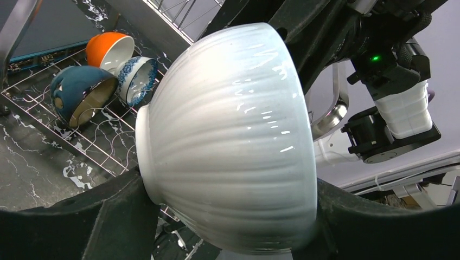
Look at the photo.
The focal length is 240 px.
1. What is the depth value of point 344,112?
28.9 cm.
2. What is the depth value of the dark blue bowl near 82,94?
37.4 cm.
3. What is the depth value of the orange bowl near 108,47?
46.4 cm.
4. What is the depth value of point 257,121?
7.4 cm.
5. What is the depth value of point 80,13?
56.2 cm.
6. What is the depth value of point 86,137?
48.6 cm.
